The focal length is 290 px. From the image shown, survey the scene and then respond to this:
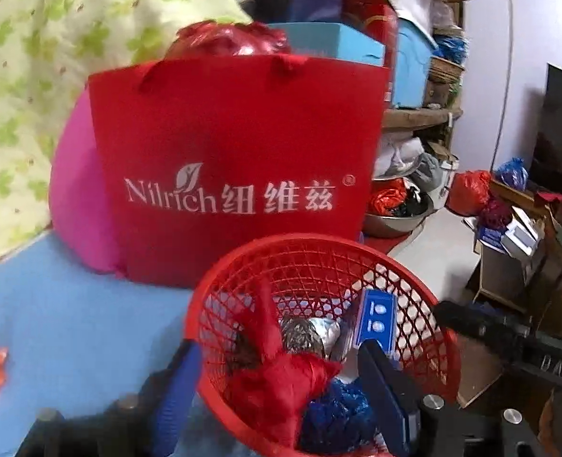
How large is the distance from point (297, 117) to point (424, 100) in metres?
1.26

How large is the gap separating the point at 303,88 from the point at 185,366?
0.25 meters

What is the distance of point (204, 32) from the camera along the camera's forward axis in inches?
15.75

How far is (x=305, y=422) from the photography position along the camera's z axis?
207 millimetres

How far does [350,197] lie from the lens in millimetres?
339

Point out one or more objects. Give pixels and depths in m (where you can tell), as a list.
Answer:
- red Nilrich bag (231, 171): 0.295 m
- red ribbon (279, 385): 0.176 m
- red mesh basket (430, 323)
- metal bowl (397, 220): 1.291 m
- blue crumpled bag (340, 418): 0.201 m

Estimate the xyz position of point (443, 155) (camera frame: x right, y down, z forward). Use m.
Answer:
(0.992, -0.478, 1.567)

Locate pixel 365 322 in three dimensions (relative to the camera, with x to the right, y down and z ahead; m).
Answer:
(0.081, 0.088, 0.259)

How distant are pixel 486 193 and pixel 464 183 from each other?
18.5 cm

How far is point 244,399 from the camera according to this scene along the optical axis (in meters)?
0.17

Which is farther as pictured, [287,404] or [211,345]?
[211,345]

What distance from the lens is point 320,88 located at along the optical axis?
256 millimetres

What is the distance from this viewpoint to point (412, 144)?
1.19 metres

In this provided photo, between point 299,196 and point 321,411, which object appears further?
point 299,196

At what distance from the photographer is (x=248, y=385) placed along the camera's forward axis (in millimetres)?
176

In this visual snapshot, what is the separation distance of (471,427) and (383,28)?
0.83 metres

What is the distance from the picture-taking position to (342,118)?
279 millimetres

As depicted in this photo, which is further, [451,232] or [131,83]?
[451,232]
